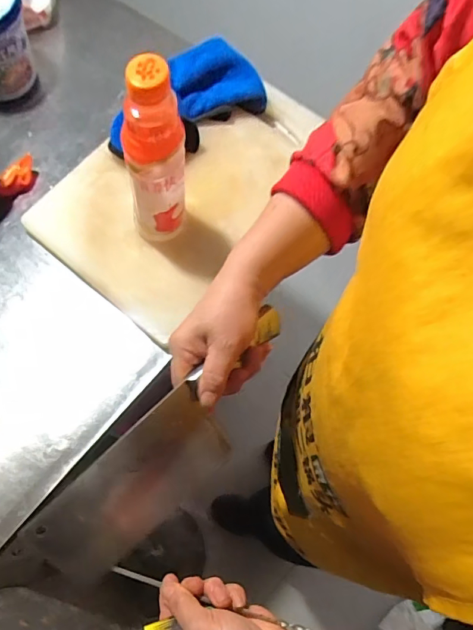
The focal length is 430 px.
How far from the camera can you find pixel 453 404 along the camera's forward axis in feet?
0.640

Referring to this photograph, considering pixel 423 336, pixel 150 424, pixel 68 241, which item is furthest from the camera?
pixel 68 241

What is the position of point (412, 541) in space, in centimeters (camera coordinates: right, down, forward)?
(8.3, 11.1, 20.0)

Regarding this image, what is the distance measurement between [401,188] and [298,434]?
26.3 centimetres

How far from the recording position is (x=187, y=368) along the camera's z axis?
1.268 feet

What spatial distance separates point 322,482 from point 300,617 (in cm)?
90.3

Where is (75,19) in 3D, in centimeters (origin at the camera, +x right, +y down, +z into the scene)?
(-27.1, -44.3, 80.4)

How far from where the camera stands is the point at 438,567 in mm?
188

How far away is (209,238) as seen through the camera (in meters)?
0.612

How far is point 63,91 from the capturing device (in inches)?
28.71

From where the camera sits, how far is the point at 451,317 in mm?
216

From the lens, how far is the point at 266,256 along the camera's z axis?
1.290 feet

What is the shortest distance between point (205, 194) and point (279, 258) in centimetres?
28.0

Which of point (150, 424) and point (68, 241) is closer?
point (150, 424)

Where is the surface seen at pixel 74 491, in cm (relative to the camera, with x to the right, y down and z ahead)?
(-13.7, 15.0, 32.2)

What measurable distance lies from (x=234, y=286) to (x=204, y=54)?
0.441m

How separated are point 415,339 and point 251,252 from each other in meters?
0.198

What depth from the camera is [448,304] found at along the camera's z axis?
0.218 metres

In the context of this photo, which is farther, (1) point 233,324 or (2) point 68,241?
(2) point 68,241

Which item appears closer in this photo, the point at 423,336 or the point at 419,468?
the point at 419,468

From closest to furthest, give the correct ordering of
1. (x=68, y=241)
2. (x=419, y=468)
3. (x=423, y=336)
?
1. (x=419, y=468)
2. (x=423, y=336)
3. (x=68, y=241)

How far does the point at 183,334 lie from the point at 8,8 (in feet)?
1.811

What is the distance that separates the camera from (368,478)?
0.231 meters
